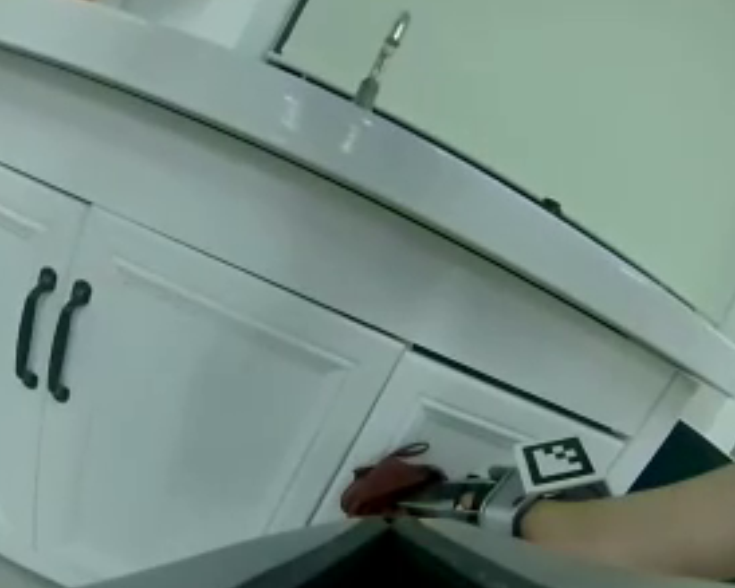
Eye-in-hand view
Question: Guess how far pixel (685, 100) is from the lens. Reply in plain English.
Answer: That's 90.7 centimeters.

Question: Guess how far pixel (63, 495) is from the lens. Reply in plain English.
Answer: That's 35.8 centimeters.

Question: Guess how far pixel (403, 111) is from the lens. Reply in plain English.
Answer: That's 88.3 centimeters.

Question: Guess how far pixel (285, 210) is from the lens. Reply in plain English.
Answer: That's 31.0 centimeters.

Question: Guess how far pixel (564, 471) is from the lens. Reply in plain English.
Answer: That's 29.6 centimeters.

